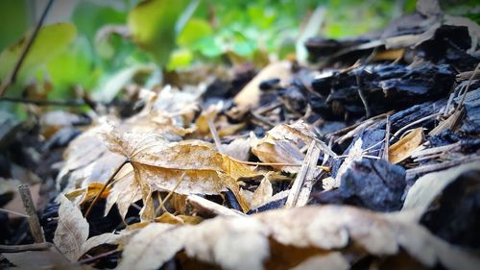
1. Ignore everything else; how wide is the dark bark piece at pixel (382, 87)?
2.6 cm wide.
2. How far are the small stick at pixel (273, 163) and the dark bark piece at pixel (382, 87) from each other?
It comes to 6.3 cm.
